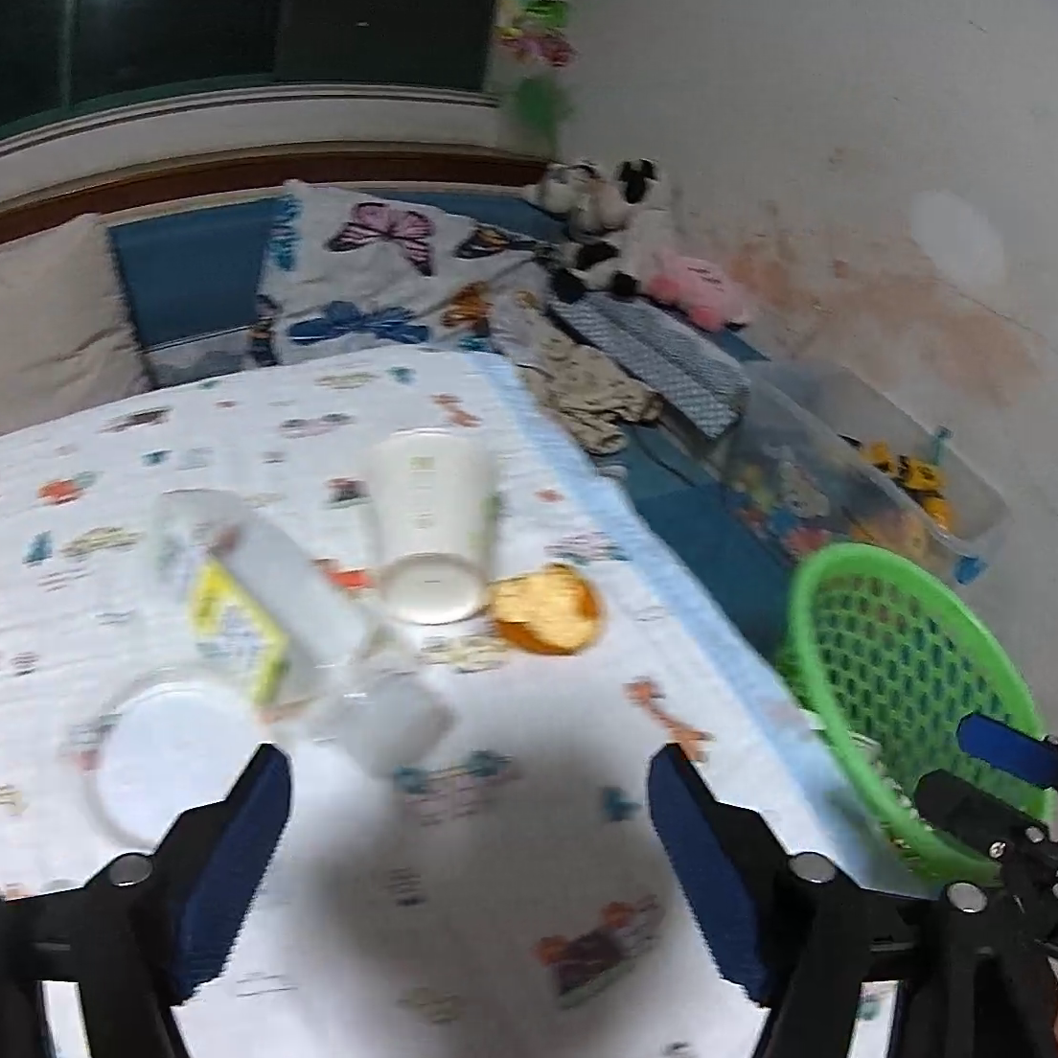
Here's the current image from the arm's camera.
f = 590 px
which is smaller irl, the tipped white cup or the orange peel orange peel
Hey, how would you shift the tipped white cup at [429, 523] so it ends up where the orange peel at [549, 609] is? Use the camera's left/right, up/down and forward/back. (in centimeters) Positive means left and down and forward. [-5.6, +3.9, +1.8]
